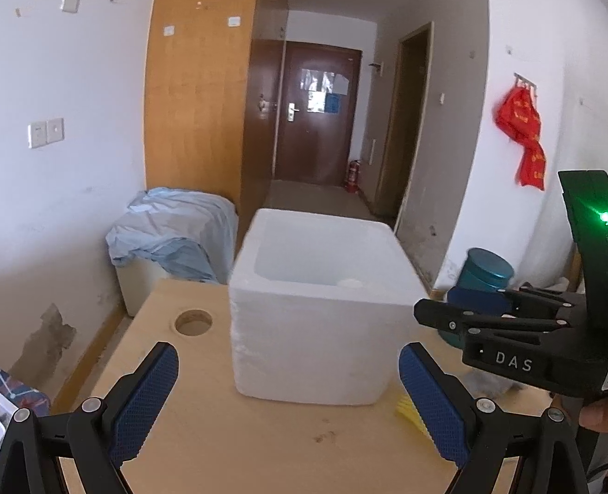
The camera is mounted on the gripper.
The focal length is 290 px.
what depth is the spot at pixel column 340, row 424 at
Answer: 0.27 m
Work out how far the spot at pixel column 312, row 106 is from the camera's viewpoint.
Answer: 3.53 m
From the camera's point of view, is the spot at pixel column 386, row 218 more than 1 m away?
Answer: yes
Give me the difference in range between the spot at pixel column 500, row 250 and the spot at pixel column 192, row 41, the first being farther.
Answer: 0.49 m
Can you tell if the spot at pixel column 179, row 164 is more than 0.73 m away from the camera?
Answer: yes
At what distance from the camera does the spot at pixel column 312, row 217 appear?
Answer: 0.37 m
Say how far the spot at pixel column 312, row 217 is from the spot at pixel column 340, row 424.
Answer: 0.26 m
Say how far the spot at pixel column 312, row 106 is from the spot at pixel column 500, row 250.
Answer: 2.97 m
